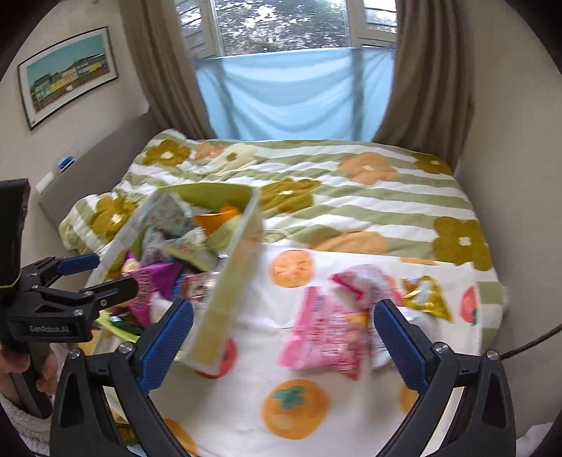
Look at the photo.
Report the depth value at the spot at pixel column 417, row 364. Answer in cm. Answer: I'd say 6.5 cm.
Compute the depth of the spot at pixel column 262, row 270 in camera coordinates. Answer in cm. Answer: Around 39.3 cm.
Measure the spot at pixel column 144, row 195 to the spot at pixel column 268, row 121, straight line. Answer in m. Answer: That's roughly 0.979 m.
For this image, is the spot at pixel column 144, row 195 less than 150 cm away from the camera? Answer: yes
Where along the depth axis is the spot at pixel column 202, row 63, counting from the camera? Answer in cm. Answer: The camera is 107.5 cm from the spot at pixel column 202, row 63.
